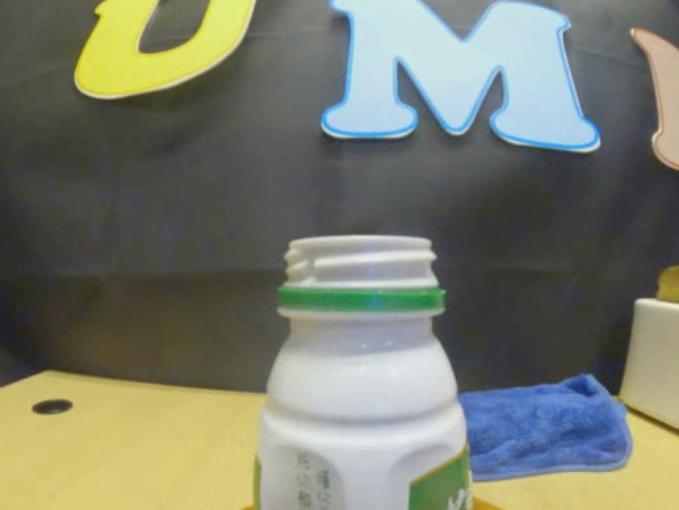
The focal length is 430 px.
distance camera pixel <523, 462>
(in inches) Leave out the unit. 12.2
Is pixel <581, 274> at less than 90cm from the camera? yes
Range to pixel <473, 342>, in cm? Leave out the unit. 52.7
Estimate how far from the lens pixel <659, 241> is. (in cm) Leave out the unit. 49.6
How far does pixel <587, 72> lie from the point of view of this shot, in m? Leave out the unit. 0.510
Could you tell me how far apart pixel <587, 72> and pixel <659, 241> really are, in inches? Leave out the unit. 12.1
